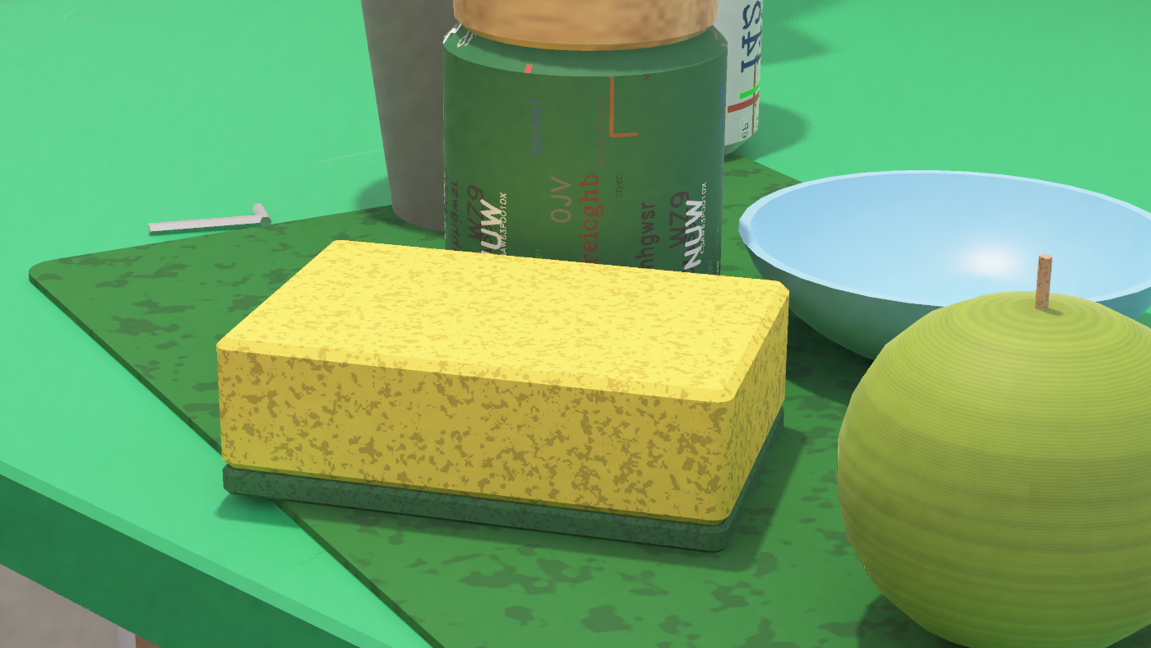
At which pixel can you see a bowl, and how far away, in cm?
(940, 247), 64.5 cm

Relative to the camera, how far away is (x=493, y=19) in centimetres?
55.5

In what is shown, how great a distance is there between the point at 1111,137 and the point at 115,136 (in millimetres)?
341

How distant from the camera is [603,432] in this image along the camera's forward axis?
487mm

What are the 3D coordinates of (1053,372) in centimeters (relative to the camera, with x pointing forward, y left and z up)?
(41.9, -8.6, -0.9)

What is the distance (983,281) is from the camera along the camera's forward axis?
63.7 cm

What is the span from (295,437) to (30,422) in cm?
8.8

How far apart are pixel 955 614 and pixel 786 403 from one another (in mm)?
146

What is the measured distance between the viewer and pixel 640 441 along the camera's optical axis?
0.485m

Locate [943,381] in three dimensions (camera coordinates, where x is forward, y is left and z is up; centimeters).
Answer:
(42.5, -6.7, -1.1)

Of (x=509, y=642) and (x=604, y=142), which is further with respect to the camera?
(x=604, y=142)

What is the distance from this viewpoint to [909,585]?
431 millimetres

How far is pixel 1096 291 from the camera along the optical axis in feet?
2.020

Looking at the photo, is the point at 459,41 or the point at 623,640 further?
the point at 459,41

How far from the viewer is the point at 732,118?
2.487 feet

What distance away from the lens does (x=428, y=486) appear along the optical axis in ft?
1.645

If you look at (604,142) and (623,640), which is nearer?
(623,640)
